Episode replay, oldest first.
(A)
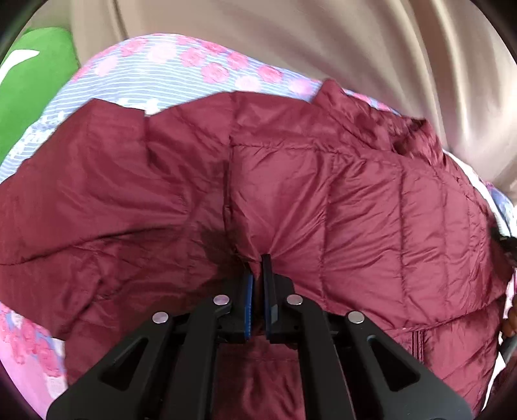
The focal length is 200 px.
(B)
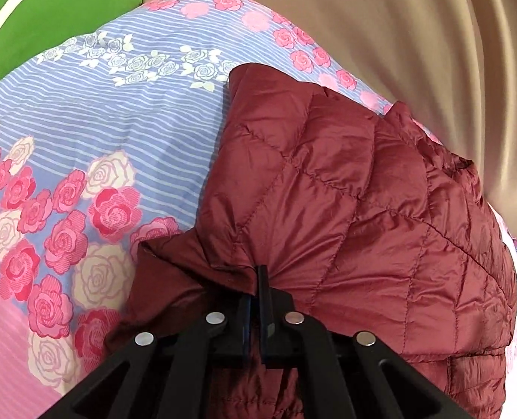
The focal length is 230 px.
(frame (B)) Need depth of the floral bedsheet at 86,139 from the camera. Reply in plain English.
Measured from the camera, the floral bedsheet at 86,139 is 13.6 centimeters away.
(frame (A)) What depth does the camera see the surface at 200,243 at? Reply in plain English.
The distance from the camera to the surface at 200,243 comes out to 11.9 centimeters.
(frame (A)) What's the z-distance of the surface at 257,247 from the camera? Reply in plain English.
From where the picture was taken, the surface at 257,247 is about 10.9 centimeters away.
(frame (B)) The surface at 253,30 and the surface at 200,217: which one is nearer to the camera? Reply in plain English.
Measured from the camera, the closer of the surface at 253,30 and the surface at 200,217 is the surface at 200,217.
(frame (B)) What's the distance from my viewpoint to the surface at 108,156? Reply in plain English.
The depth of the surface at 108,156 is 13.3 centimeters.
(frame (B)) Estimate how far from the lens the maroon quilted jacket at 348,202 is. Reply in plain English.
Seen from the camera, the maroon quilted jacket at 348,202 lies at a depth of 14.6 centimeters.
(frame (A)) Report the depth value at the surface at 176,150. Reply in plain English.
From the look of it, the surface at 176,150 is 13.3 centimeters from the camera.
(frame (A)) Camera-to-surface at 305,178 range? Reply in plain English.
The surface at 305,178 lies at roughly 12.7 centimeters from the camera.
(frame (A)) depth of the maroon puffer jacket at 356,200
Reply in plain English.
The maroon puffer jacket at 356,200 is at a depth of 12.6 centimeters.
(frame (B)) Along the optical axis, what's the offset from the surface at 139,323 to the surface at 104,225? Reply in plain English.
From the viewpoint, the surface at 104,225 is farther than the surface at 139,323 by approximately 2.7 centimeters.
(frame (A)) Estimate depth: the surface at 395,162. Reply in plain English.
The depth at the surface at 395,162 is 14.6 centimeters.
